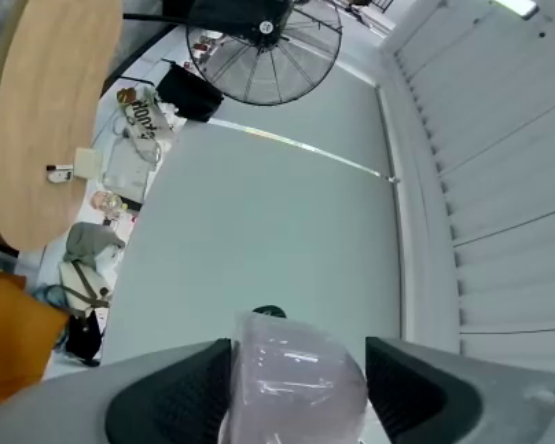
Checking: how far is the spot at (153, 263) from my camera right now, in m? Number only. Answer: 1.151
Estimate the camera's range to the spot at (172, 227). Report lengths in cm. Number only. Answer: 126.3
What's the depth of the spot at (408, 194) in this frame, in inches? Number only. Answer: 72.0
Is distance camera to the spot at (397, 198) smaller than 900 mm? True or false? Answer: false
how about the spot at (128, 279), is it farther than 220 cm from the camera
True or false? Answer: false
